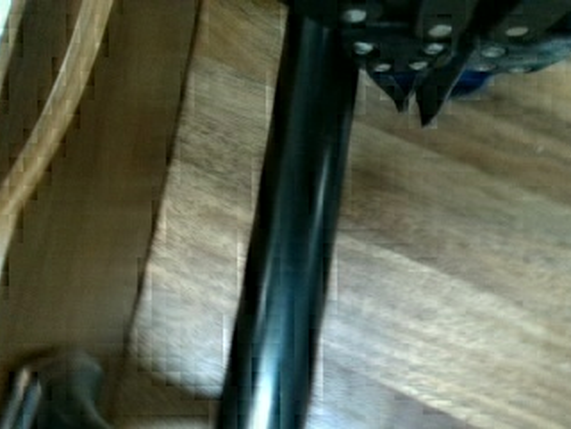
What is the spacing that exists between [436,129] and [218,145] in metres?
0.08

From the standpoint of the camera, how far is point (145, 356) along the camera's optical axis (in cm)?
19.5

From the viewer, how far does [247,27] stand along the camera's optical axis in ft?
0.71

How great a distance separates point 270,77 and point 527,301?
5.04 inches

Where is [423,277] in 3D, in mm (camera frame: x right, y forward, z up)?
(51, 200, -23)

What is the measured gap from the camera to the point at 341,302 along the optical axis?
199 millimetres

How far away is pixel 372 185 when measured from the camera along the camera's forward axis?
0.21 m

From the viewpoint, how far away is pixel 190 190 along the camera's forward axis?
207 millimetres

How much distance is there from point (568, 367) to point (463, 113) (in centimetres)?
10.1

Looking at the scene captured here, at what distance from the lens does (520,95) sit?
0.21 meters

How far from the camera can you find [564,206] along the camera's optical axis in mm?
205

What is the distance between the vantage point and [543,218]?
0.670 feet

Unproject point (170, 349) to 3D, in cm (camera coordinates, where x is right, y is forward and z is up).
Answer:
(-4.0, 19.5, -4.7)

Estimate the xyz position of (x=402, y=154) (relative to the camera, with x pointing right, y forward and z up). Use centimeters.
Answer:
(4.5, 20.9, 2.3)

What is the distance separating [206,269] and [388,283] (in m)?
0.07

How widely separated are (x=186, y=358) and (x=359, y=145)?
10.0 centimetres

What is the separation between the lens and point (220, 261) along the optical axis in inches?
7.91
